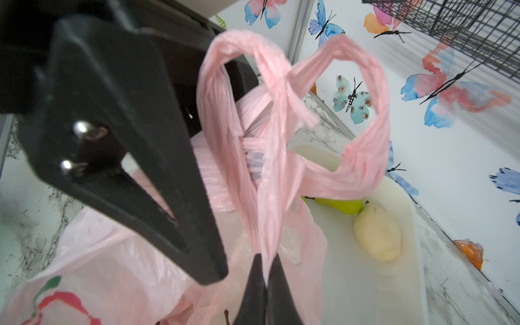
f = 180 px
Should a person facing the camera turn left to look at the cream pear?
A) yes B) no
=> A) yes
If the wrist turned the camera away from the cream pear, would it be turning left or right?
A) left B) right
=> A) left
